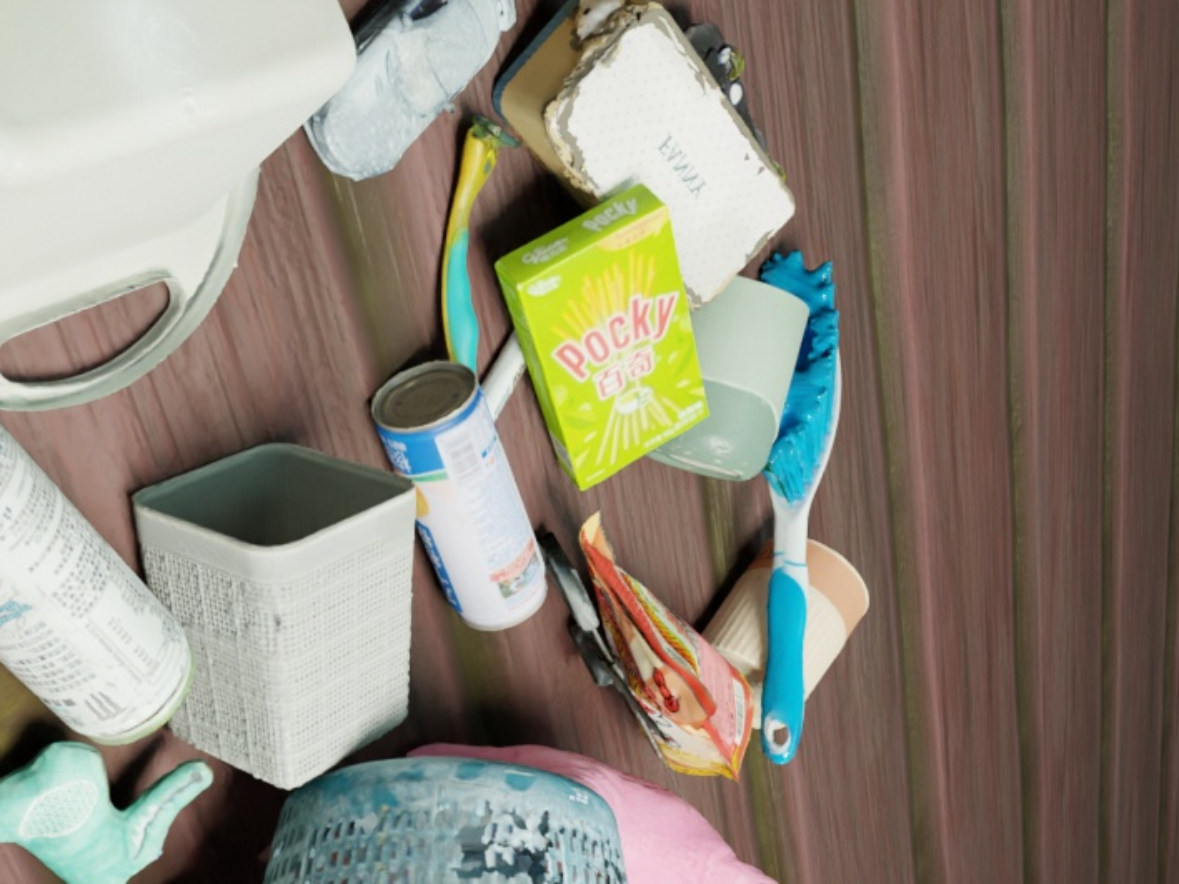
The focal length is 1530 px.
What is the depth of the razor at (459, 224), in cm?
74.1
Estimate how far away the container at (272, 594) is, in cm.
64.2
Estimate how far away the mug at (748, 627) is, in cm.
103.0
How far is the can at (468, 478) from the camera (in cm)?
75.1
